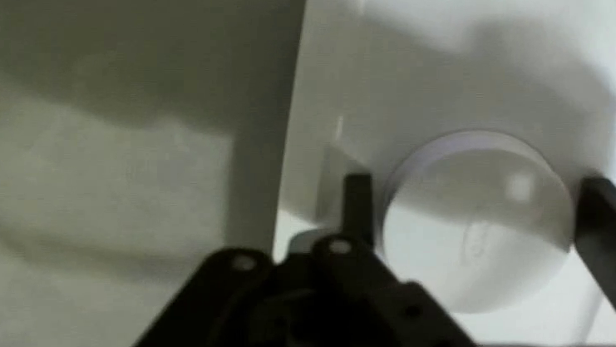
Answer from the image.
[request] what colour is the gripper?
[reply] black
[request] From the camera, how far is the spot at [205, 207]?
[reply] It's roughly 208 millimetres from the lens.
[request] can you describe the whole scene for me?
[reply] a dark gripper reaches in from the bottom and right edges, with its fingers on either side of a round white object that has a faint mark on it. the round thing sits on a pale, smooth surface with a straight edge, and a duller grey-green area lies to the left. soft shadows fall across everything and the picture is a bit blurry.
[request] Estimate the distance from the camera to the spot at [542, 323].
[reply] It's about 183 millimetres away.
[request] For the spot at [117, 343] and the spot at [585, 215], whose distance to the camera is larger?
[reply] The spot at [117, 343].
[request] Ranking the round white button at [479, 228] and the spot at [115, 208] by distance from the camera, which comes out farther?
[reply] The spot at [115, 208].
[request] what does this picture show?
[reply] a close-up of a robot gripper with its fingers around a round white object on a pale surface.
